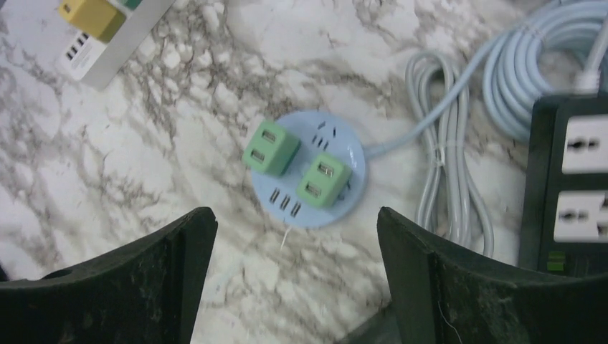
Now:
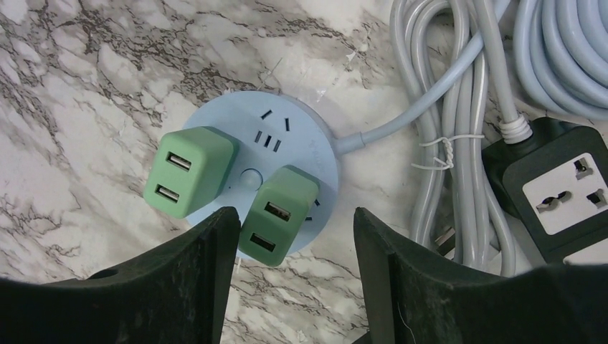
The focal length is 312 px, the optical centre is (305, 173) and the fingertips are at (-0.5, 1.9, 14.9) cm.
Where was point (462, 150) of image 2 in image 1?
[451, 154]
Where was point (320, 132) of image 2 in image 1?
[356, 140]
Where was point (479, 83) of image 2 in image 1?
[462, 109]
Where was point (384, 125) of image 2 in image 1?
[399, 139]
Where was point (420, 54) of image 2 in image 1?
[424, 95]
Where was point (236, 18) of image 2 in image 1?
[307, 73]
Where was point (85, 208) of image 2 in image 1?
[178, 190]
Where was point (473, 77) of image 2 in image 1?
[458, 106]
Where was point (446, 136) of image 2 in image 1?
[440, 145]
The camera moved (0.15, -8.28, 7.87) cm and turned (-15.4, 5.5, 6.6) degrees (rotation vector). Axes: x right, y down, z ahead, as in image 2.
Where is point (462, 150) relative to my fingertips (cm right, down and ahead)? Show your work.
In image 1: (451, 154)
Lens distortion: small
With the camera's turn undone = (451, 154) rotated by (15.4, -5.5, -6.6) degrees = (415, 53)
Disparity in y = 53 - 150 = -97 px
Pixels from centre = 53 - 173 = -120 px
Depth = (focal length * move down - pixels from centre * move ahead) / disparity = (312 * (-8.28) - (-120) * 7.87) / (-97) = (-2583.36 - (-944.4)) / (-97) = -1638.96 / (-97) = 16.9 cm
Right of the camera = (x - centre x) * depth / focal length = (462 - 305) * 16.9 / 312 = 8.5 cm
Down from the camera = (y - centre y) * depth / focal length = (150 - 173) * 16.9 / 312 = -1.2 cm
Offset = (right, down, depth) - fingertips = (8.5, -1.2, 16.9) - (-0.5, 1.9, 14.9) = (9.0, -3.1, 2.0) cm
Would the fingertips close on that exact spot? no
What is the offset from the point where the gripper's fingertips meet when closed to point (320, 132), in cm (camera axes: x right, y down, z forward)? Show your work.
In image 1: (356, 140)
Lens distortion: small
With the camera's turn undone = (356, 140) rotated by (15.4, -5.5, -6.6) degrees = (319, 47)
Disparity in y = 47 - 132 = -85 px
Pixels from centre = 47 - 173 = -126 px
Depth = (focal length * move down - pixels from centre * move ahead) / disparity = (312 * (-8.28) - (-126) * 7.87) / (-85) = (-2583.36 - (-991.62)) / (-85) = -1591.74 / (-85) = 18.7 cm
Right of the camera = (x - centre x) * depth / focal length = (320 - 305) * 18.7 / 312 = 0.9 cm
Down from the camera = (y - centre y) * depth / focal length = (132 - 173) * 18.7 / 312 = -2.5 cm
Offset = (right, down, depth) - fingertips = (0.9, -2.5, 18.7) - (-0.5, 1.9, 14.9) = (1.4, -4.4, 3.8) cm
Would the fingertips close on that exact spot? no
